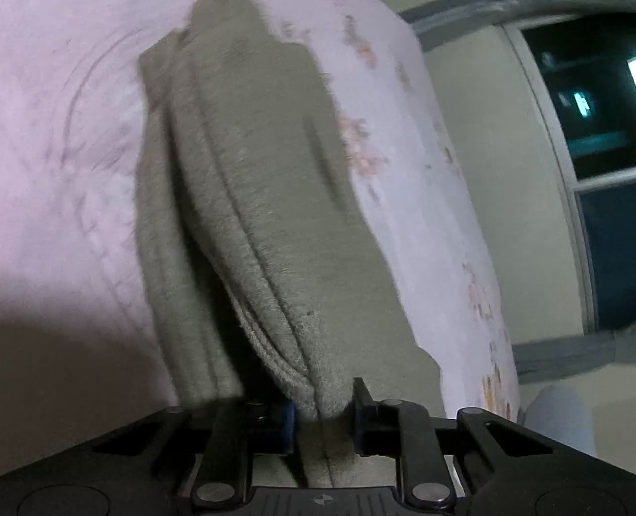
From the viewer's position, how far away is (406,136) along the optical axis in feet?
1.51

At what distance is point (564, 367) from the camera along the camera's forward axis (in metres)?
1.47

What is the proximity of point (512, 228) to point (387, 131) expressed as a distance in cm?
137.5

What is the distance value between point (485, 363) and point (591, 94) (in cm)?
152.0

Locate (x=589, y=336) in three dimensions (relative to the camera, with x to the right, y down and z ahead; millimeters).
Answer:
(1369, 355, 1461)

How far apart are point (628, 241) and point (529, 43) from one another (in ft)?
3.46

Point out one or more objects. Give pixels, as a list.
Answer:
- pale pink bed sheet (29, 155)
- grey fleece pants (245, 194)
- dark window (629, 155)

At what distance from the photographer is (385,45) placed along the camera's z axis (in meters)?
0.55

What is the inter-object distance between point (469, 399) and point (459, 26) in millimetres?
1504

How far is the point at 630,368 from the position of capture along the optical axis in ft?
4.52

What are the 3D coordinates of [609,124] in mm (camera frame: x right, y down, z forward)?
(1338, -670, 1230)

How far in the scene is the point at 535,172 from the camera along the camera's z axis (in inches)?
55.17

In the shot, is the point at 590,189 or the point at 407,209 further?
the point at 590,189

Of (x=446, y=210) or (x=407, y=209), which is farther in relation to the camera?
(x=446, y=210)

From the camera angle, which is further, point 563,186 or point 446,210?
point 563,186

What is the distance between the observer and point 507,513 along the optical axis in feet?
0.15

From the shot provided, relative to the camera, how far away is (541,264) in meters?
1.50

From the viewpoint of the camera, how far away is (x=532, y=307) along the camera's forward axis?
156.8 centimetres
